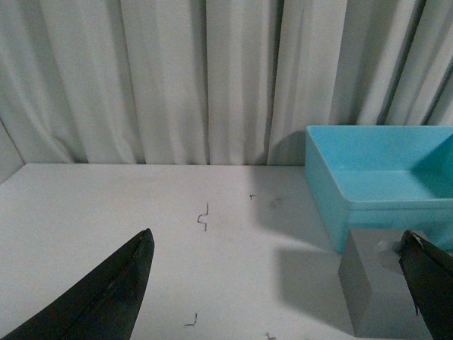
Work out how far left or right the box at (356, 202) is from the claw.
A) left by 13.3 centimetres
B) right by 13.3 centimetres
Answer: B
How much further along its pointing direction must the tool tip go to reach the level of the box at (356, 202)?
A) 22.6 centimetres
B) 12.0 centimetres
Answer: A
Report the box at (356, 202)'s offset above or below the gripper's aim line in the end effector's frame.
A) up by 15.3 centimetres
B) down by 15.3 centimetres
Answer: B
